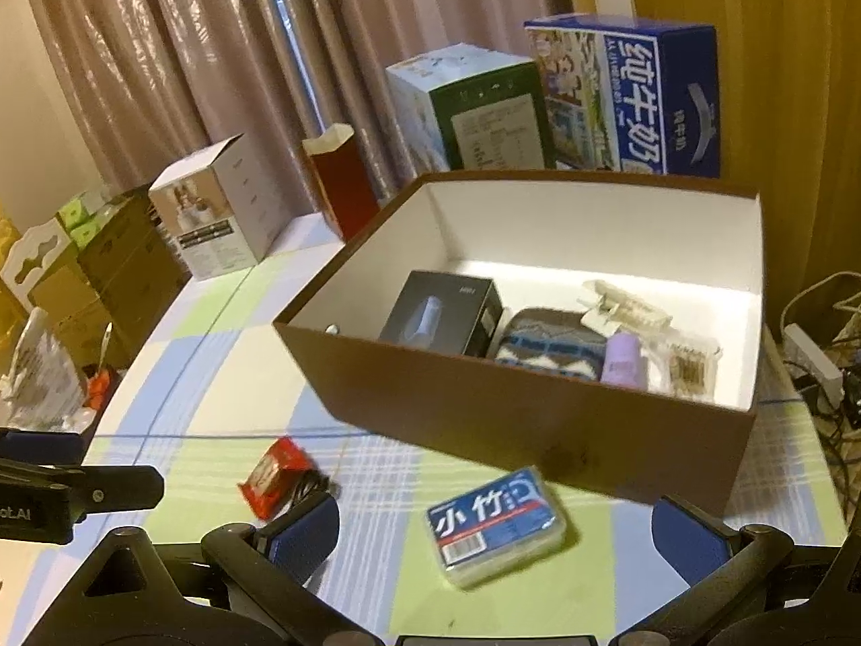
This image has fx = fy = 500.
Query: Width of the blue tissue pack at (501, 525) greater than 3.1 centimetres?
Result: Yes
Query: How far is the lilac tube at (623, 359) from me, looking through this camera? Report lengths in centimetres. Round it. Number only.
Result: 38
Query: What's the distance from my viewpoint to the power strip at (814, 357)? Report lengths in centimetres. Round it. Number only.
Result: 65
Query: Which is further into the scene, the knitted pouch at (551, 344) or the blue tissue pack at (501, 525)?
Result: knitted pouch
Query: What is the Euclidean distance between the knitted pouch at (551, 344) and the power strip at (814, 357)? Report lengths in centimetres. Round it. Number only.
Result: 50
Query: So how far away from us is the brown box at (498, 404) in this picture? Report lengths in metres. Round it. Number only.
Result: 0.31
